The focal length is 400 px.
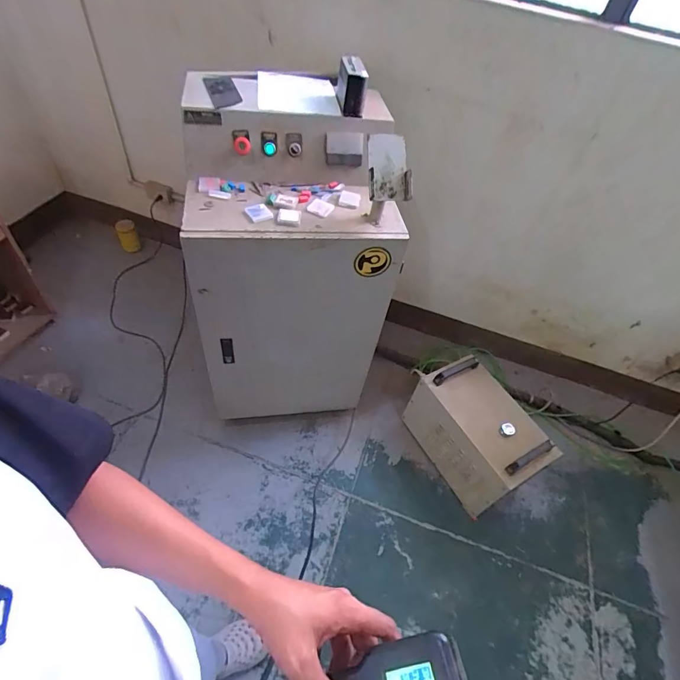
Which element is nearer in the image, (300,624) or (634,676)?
(300,624)

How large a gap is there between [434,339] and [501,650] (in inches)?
50.07

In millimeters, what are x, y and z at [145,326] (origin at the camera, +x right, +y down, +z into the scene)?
(-931, -64, 1938)

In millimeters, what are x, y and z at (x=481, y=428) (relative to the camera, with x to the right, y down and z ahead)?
(494, 310, 1416)

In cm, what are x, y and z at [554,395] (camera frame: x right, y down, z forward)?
(100.9, 26.0, 190.4)

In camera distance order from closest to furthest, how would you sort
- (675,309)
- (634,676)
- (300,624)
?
(300,624) < (634,676) < (675,309)

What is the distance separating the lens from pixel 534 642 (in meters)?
1.31

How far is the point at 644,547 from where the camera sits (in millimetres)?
1539

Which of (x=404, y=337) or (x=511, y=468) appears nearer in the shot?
(x=511, y=468)

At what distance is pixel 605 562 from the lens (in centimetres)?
149.4

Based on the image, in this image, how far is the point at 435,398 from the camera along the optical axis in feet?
4.91

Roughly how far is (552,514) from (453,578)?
19.35 inches

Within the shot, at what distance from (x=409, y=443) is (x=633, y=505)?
3.089ft

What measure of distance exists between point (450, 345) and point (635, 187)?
3.272ft

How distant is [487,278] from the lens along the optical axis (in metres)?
1.78

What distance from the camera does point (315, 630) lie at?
0.34 m

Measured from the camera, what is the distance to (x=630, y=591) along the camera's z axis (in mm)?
1442

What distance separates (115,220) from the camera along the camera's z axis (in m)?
2.21

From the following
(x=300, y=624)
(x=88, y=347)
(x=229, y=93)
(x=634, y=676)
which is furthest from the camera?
(x=88, y=347)

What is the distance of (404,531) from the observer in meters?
1.47

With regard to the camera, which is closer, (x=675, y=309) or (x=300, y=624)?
(x=300, y=624)

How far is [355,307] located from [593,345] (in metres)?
1.30

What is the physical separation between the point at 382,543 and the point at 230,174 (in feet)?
4.28
